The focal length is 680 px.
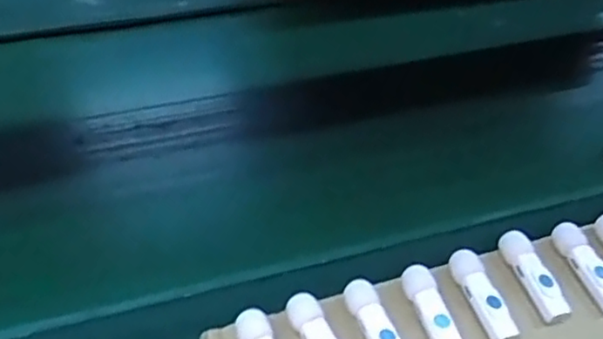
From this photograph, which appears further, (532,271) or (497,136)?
(497,136)

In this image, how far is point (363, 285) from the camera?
41.1 centimetres

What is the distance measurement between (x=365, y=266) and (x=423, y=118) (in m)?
0.197

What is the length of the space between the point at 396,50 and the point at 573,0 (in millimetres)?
218

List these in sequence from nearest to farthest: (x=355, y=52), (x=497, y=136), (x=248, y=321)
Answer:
(x=248, y=321)
(x=497, y=136)
(x=355, y=52)

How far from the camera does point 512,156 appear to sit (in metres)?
0.639

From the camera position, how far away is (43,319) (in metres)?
0.476

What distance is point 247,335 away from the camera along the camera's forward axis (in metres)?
0.387

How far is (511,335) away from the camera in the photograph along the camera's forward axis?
0.392m

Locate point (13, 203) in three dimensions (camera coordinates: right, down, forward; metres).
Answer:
(-0.241, 0.029, 0.581)

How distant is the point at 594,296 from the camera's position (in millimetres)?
416

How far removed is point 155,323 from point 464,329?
20.5 cm

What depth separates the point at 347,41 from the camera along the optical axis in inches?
32.77

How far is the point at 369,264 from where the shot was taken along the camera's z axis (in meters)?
0.513

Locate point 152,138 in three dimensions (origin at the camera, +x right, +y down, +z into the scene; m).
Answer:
(-0.134, -0.027, 0.621)

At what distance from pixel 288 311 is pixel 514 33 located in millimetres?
524

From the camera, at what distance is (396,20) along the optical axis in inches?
32.19

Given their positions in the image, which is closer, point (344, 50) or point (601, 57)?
point (601, 57)

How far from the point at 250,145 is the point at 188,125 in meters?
0.060

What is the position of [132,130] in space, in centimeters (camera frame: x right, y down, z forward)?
(-15.5, -3.6, 63.6)

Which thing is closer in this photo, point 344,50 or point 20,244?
point 20,244

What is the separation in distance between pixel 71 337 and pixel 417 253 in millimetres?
253

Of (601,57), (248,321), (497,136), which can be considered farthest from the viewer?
(601,57)
